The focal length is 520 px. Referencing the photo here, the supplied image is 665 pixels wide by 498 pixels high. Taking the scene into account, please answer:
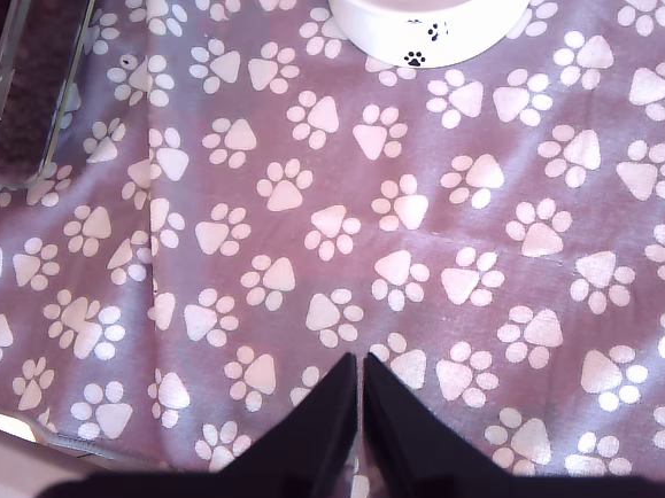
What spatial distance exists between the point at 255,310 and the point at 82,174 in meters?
0.14

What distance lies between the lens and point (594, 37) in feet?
0.92

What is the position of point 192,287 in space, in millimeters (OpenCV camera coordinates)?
(-80, 22, 300)

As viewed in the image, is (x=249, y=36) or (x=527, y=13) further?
(x=249, y=36)

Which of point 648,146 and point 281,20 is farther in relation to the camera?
point 281,20

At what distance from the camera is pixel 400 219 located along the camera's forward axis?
0.947 feet

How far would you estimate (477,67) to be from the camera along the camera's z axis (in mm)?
292

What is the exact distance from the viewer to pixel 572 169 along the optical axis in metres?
0.27

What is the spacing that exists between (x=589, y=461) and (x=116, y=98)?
339 mm

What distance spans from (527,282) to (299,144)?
15.1cm

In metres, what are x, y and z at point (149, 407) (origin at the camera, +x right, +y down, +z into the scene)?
(-0.104, 0.091, 0.300)

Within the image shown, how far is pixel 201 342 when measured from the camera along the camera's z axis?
297mm

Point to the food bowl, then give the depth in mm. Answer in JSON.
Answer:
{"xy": [431, 22], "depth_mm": 249}

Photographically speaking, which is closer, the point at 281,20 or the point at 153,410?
the point at 153,410

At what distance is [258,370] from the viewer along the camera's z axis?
0.29 m

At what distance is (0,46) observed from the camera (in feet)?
0.89

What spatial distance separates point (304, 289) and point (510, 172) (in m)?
0.13

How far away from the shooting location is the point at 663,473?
24.4 cm
